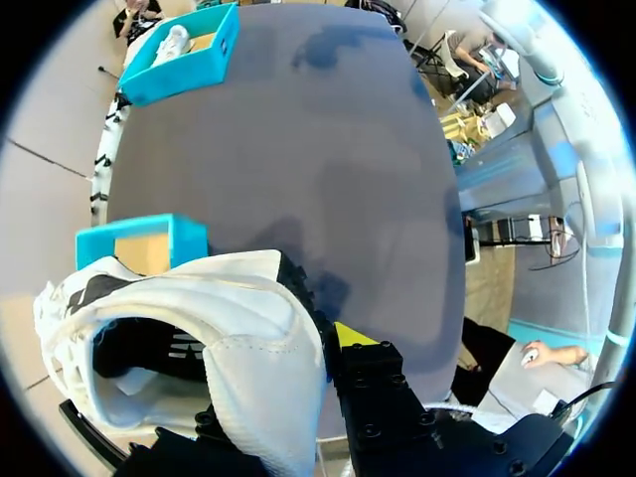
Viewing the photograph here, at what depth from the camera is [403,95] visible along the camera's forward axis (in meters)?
0.48

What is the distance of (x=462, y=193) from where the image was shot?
2.454 feet

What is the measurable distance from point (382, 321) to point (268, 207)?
0.35m

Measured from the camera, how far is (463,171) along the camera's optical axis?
730mm

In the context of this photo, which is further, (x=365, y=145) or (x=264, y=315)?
(x=365, y=145)

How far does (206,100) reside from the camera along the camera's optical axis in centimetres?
40.0

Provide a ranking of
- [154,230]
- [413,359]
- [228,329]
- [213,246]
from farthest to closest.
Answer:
1. [413,359]
2. [213,246]
3. [154,230]
4. [228,329]

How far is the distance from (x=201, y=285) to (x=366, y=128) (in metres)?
0.51

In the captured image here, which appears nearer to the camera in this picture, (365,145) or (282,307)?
(282,307)

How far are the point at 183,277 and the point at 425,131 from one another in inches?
25.31

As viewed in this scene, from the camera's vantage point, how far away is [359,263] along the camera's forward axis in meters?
0.43

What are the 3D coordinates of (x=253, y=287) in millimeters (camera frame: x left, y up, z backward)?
(27, -19, -87)

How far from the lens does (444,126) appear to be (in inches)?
55.04

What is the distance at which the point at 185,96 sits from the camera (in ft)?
1.28

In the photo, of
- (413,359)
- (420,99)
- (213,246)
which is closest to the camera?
(213,246)

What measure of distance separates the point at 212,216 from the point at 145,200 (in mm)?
198

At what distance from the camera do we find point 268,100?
0.42 meters

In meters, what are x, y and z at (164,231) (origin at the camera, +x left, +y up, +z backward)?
(0.303, 0.025, -0.340)

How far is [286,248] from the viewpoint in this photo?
415 mm

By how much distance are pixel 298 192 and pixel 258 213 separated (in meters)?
0.09

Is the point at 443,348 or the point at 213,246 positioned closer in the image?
the point at 213,246

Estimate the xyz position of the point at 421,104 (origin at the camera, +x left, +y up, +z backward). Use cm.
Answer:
(-32.8, 43.1, -48.8)
